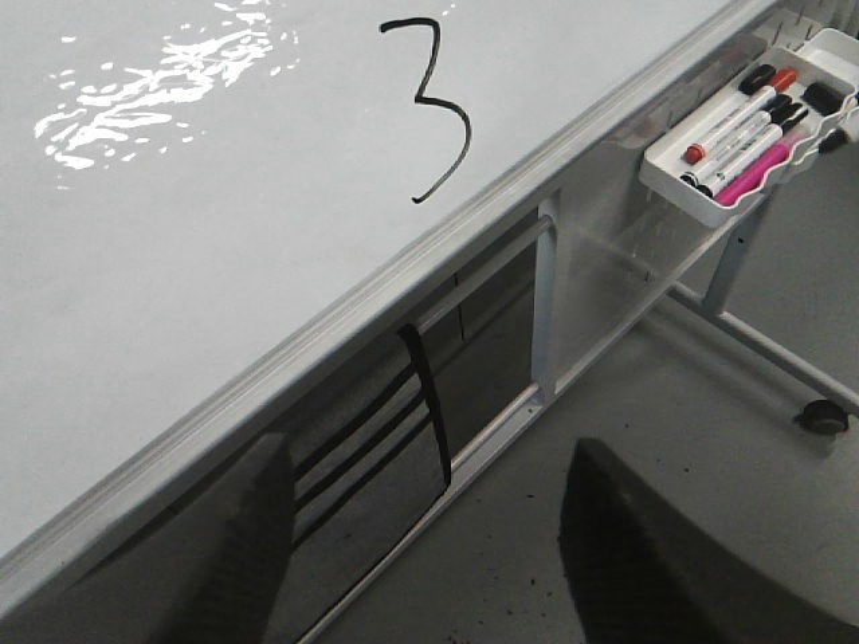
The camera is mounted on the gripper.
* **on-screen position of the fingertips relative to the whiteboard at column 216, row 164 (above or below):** below
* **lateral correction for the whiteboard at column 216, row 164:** left
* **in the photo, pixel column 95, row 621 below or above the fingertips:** below
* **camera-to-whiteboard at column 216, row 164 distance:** 11 inches
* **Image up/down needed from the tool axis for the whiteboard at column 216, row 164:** up
